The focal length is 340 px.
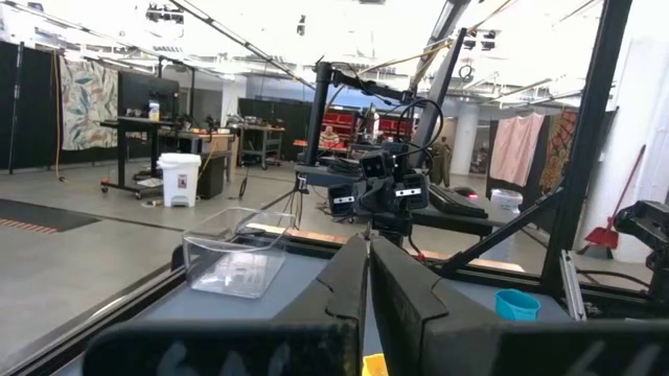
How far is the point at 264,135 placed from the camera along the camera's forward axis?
5.79 m

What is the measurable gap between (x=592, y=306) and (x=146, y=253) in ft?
9.48

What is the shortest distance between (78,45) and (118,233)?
3956 millimetres

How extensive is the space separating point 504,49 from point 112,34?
19.131 ft

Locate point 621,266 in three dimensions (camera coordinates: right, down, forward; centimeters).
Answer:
(290.8, 77.7, 342.5)

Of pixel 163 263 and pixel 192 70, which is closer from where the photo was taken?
pixel 163 263

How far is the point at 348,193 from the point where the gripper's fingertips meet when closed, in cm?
53.6

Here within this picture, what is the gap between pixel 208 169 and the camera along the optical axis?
4.47m

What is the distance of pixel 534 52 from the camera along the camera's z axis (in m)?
4.57

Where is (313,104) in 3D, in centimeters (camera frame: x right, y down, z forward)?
(-9.2, -32.7, 128.4)

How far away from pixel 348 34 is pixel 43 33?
4.37 metres

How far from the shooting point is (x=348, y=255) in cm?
9.0

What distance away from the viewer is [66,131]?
4.87m

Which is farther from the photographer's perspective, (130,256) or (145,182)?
(145,182)

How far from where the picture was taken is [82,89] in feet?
16.35

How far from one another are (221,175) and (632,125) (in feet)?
16.30

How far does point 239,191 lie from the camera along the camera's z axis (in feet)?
16.12

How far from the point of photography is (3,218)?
3005mm

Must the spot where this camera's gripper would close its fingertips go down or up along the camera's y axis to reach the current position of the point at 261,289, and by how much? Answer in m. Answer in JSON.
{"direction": "down", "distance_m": 0.151}

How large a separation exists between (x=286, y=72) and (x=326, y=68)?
14.664ft

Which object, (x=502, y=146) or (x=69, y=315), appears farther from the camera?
(x=502, y=146)

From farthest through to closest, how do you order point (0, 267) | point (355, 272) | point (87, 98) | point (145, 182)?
point (87, 98) > point (145, 182) > point (0, 267) > point (355, 272)

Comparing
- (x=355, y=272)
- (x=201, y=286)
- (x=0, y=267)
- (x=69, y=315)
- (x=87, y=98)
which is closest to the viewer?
(x=355, y=272)

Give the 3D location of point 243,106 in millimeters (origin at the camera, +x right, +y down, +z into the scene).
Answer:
(-1593, -1438, 5710)

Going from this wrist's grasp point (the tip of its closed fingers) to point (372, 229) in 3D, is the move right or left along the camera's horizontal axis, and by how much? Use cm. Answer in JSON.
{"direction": "right", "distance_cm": 7.1}

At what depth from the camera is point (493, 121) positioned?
501.0 centimetres

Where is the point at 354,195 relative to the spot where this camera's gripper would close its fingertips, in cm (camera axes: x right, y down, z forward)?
(2.2, -1.0, 51.6)
